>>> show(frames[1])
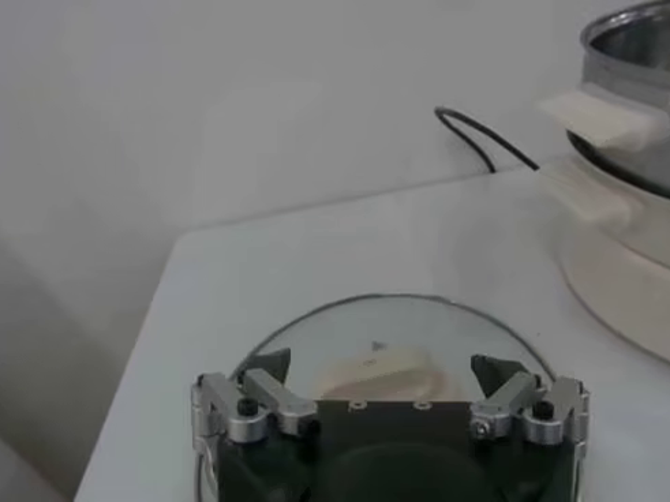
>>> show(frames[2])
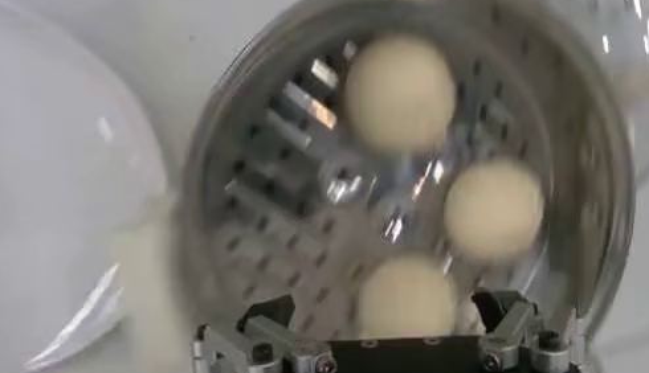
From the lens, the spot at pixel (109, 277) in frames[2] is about 422 millimeters away.
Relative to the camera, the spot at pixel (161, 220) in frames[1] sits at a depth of 620 millimeters.
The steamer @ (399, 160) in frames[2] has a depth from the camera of 316 millimeters.
